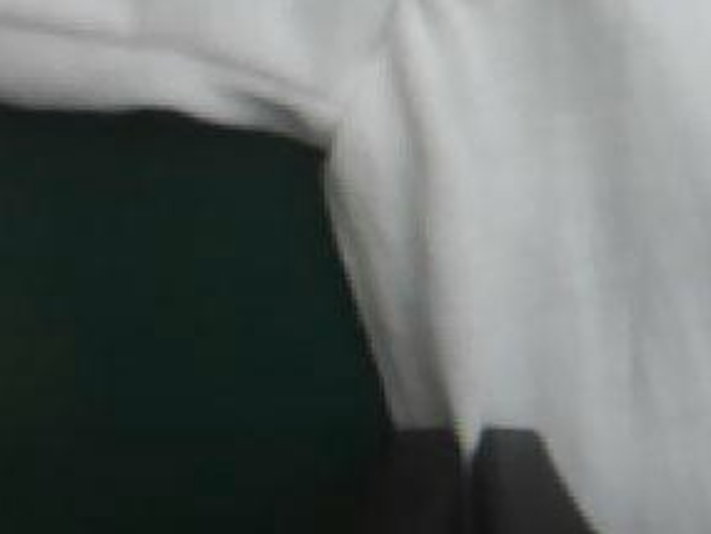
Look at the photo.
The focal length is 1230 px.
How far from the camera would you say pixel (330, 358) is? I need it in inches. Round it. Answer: ~5 in
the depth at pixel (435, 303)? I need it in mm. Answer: ~118 mm
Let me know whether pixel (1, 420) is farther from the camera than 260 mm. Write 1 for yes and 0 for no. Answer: 0
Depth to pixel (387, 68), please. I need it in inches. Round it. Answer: ~5 in
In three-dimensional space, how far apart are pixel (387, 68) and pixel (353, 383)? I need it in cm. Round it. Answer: ~3 cm
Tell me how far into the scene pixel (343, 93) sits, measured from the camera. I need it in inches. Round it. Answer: ~5 in
